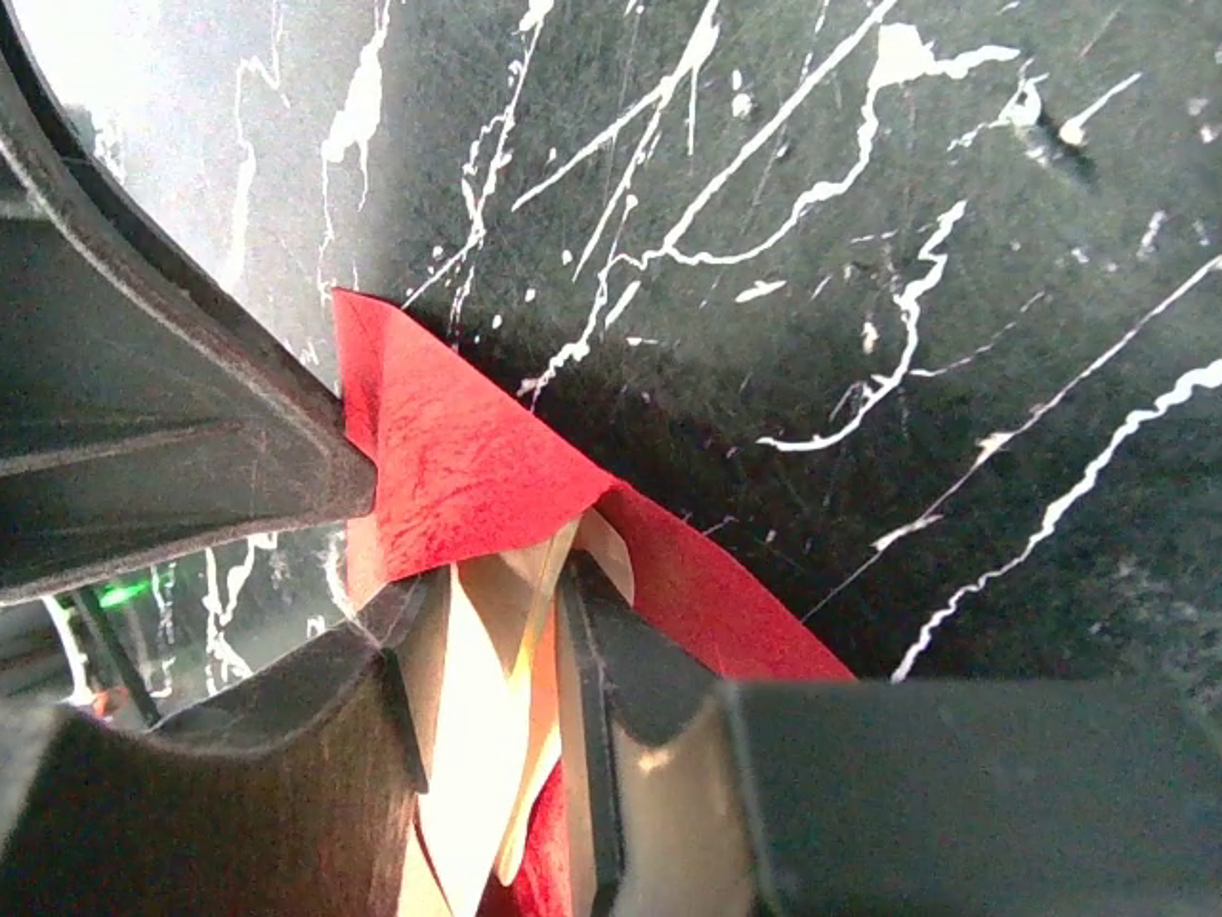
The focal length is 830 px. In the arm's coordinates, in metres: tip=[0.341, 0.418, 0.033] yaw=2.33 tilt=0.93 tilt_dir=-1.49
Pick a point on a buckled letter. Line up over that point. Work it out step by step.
Buckled letter: pixel (505, 717)
Spot straight below the gripper: (498, 564)
Error right in the image ≈ 0.013 m
Error up in the image ≈ -0.019 m
Image right, in the arm's axes = (cos(yaw), sin(yaw)) = (cos(2.33), sin(2.33)) = (-0.688, 0.725)
Image up, in the arm's axes = (-sin(yaw), cos(yaw)) = (-0.725, -0.688)
Move = error right × image right + error up × image up = 0.013 × (-0.688, 0.725) + (-0.019) × (-0.725, -0.688) = (0.005, 0.022) m
Target = tip + move = (0.341, 0.418) + (0.005, 0.022) = (0.346, 0.440) m
Distance to move = √(0.005² + 0.022²) = 0.023 m
Lined up before moving (within 0.02 m)? 0.023 ≥ 0.02, so no
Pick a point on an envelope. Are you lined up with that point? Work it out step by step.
Envelope: pixel (466, 459)
Spot straight below the gripper: (498, 564)
Error right in the image ≈ -0.002 m
Error up in the image ≈ 0.021 m
Image right, in the arm's axes = (cos(yaw), sin(yaw)) = (cos(2.33), sin(2.33)) = (-0.688, 0.725)
Image up, in the arm's axes = (-sin(yaw), cos(yaw)) = (-0.725, -0.688)
Move = error right × image right + error up × image up = -0.002 × (-0.688, 0.725) + 0.021 × (-0.725, -0.688) = (-0.014, -0.016) m
Target = tip + move = (0.341, 0.418) + (-0.014, -0.016) = (0.327, 0.402) m
Distance to move = √((-0.014)² + (-0.016)²) = 0.021 m
Lined up (within 0.02 m)? 0.021 ≥ 0.02, so no
